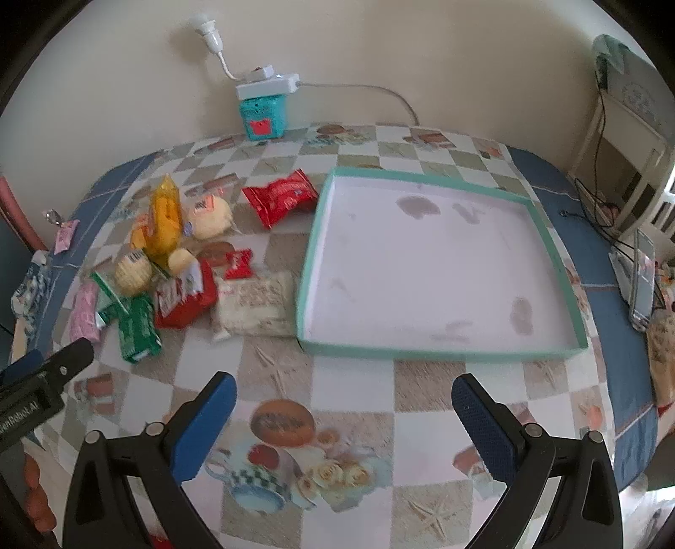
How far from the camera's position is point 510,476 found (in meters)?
0.051

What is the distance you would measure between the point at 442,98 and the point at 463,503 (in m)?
0.635

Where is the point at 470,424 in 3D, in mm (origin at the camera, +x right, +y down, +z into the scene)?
(51, 50, 84)

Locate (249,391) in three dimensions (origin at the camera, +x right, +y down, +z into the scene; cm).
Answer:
(-7.8, 7.9, 20.0)

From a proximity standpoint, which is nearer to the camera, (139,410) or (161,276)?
(139,410)

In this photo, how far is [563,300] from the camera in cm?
22.4

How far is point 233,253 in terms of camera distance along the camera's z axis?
0.859ft

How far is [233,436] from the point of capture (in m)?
0.178

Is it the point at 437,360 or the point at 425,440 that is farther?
the point at 437,360

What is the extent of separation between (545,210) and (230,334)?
492mm

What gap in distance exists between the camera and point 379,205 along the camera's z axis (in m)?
0.306

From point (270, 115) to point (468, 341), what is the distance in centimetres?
47.7

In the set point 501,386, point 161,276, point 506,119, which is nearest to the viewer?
point 501,386

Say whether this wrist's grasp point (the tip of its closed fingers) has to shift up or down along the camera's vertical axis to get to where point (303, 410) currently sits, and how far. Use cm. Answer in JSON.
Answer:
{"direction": "down", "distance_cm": 5.3}

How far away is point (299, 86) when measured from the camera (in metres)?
0.350

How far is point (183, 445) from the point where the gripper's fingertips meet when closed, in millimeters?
86

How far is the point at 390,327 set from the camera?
22.7 cm

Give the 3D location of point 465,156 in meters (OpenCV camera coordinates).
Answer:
(0.231, -0.263, 0.391)

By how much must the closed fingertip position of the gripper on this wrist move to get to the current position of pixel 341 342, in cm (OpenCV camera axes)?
(-0.1, 0.2, 9.2)

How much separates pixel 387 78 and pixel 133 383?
2.043 feet

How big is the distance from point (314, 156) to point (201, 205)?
20.9 centimetres

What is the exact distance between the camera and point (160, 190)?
0.794ft

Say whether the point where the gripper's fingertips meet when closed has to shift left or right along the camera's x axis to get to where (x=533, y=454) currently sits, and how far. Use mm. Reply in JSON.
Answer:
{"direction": "right", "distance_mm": 54}

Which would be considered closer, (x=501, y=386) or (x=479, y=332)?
(x=501, y=386)

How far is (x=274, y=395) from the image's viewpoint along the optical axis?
198mm

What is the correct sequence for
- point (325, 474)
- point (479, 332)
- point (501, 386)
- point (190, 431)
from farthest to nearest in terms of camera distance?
1. point (479, 332)
2. point (501, 386)
3. point (325, 474)
4. point (190, 431)

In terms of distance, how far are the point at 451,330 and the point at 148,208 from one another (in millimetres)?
488
